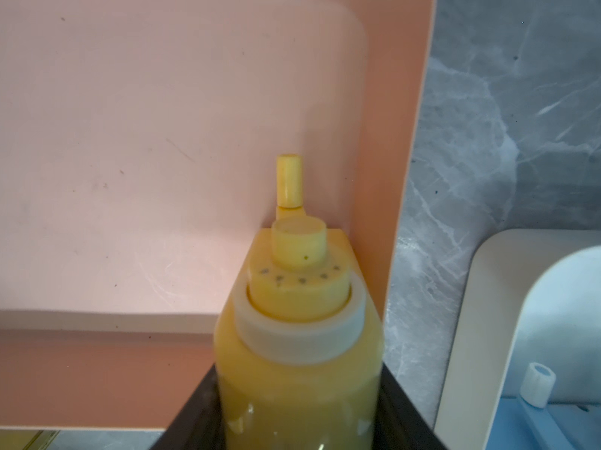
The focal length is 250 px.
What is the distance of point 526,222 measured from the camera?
0.457ft

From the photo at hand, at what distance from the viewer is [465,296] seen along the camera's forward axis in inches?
5.74

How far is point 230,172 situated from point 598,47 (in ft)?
0.595

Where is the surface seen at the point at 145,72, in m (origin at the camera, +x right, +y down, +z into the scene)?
(-0.068, -0.063, 0.110)

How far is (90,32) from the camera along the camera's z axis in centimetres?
10.5

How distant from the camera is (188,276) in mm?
138

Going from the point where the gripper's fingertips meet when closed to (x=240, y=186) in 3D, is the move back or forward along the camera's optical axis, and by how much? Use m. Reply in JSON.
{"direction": "forward", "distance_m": 0.029}

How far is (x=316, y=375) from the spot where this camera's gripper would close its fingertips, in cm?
4.6

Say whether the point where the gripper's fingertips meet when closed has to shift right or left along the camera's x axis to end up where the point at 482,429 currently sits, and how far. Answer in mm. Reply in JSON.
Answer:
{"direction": "right", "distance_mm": 88}

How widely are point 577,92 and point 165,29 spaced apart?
0.193 meters

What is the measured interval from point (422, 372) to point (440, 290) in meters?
0.055

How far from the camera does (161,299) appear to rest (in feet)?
0.465

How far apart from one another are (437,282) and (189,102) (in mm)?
158

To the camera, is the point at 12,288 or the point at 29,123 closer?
the point at 29,123

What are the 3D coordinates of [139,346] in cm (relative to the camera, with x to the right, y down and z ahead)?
(-9.1, 6.4, 14.5)

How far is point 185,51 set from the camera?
0.108 m

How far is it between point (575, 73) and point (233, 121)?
164mm

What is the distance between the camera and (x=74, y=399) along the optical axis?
0.122 meters

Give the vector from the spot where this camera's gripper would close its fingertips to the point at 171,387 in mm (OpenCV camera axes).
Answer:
(-64, 27, 30)

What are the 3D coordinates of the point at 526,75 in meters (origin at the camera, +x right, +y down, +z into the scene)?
(0.107, -0.066, 0.119)

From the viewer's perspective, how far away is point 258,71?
112 mm

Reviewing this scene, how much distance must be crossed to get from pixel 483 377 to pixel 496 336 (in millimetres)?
23

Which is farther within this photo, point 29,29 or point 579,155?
point 579,155

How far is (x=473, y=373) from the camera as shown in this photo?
13.5 cm
